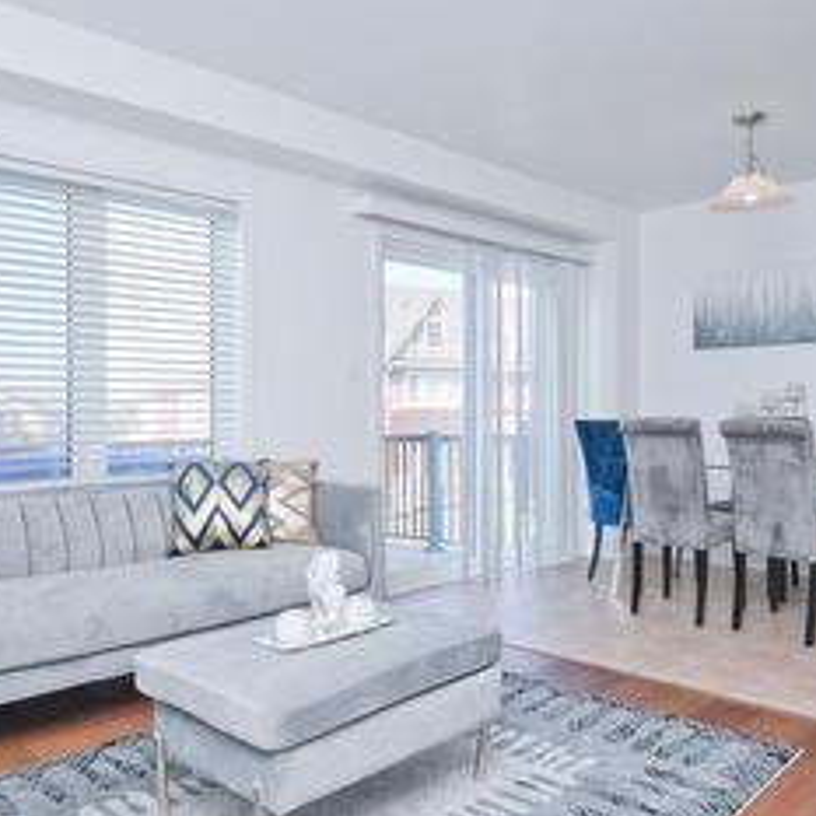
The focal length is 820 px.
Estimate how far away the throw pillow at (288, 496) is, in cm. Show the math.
Edge pixels: (293, 459), (293, 542)
Physical span ≈ 37.8 cm
Span in pixels = 542 − 459 = 83 px
Depth = focal length × physical span / span in pixels = 820 × 37.8 / 83 = 373.4 cm
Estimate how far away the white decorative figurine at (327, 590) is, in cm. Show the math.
Edge pixels: (318, 550), (334, 631)
Physical span ≈ 22.3 cm
Span in pixels = √((334 − 318)² + (631 − 550)²) = 83 px
Depth = focal length × physical span / span in pixels = 820 × 22.3 / 83 = 220.3 cm
